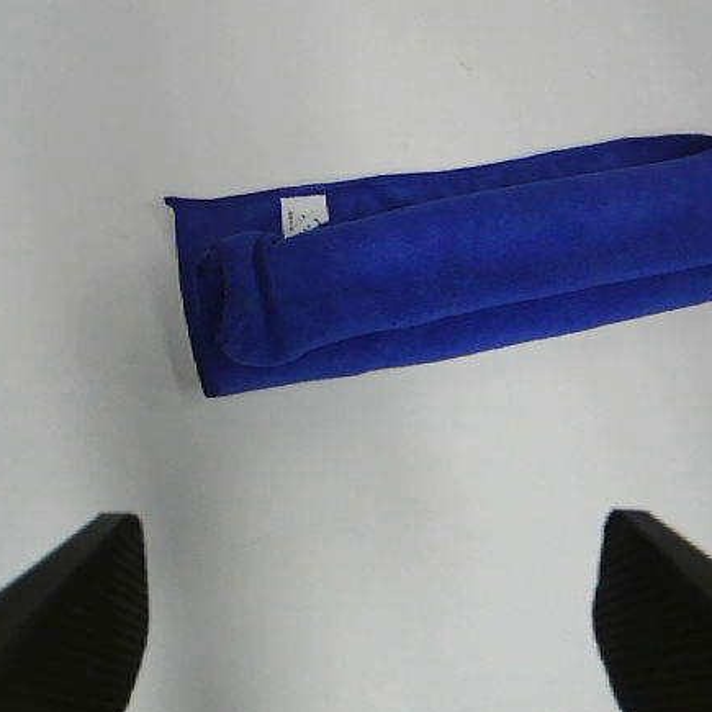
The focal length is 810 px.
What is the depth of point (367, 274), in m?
0.393
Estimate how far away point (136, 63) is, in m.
0.428
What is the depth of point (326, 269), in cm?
38.5
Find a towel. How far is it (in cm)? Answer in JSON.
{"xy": [351, 277], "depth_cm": 39.0}
